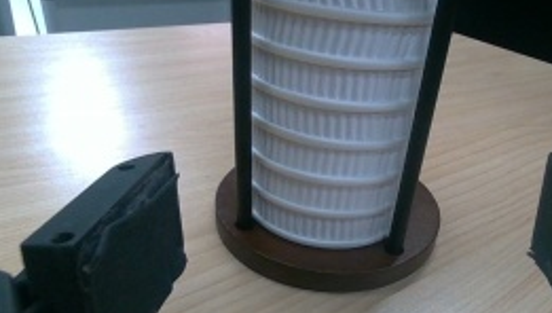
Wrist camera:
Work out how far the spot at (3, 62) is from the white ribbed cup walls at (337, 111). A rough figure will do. approximately 35cm
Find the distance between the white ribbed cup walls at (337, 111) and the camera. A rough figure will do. approximately 16cm
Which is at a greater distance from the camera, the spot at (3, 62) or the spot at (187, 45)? the spot at (187, 45)
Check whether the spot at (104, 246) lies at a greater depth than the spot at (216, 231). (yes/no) no
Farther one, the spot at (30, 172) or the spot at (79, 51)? the spot at (79, 51)
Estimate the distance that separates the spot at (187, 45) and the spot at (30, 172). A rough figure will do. approximately 26cm
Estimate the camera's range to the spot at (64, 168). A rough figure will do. approximately 26cm
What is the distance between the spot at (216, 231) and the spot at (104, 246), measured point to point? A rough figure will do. approximately 14cm
